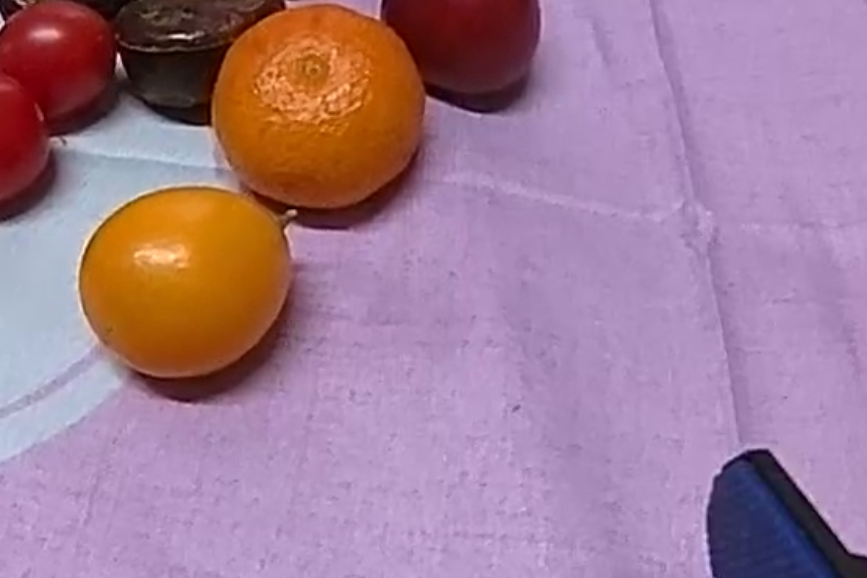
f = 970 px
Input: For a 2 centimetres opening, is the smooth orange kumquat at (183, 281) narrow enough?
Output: No
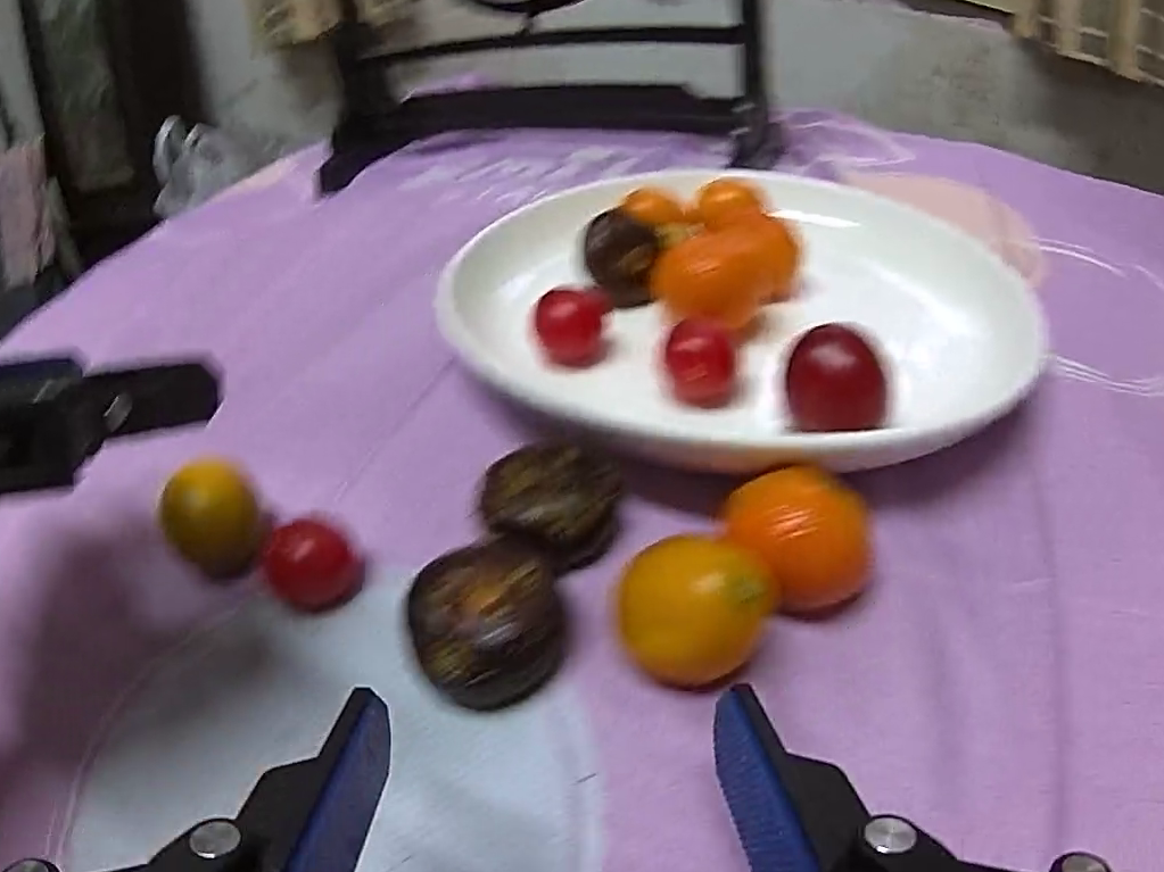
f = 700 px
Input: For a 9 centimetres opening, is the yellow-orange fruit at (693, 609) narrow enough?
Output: Yes
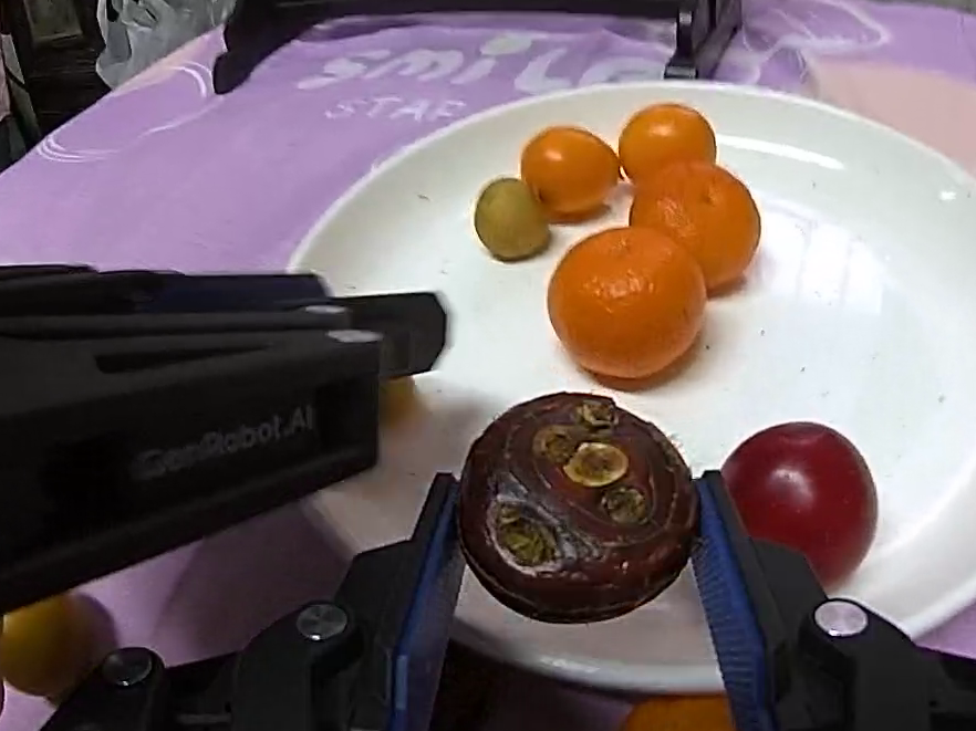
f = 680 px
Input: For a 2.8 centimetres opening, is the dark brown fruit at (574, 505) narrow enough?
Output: No
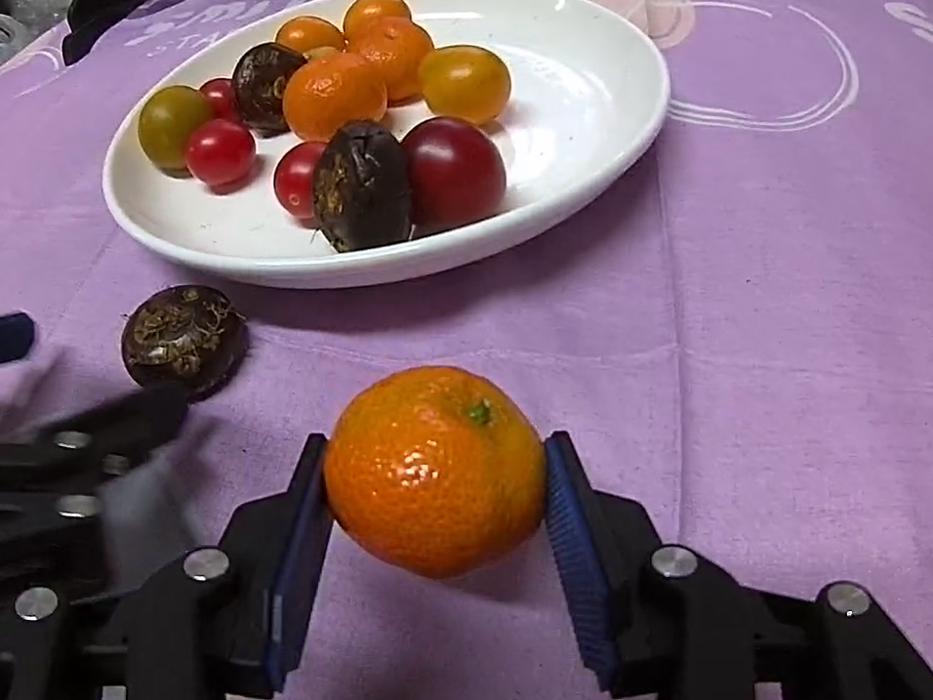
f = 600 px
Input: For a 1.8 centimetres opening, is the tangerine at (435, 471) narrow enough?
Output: No
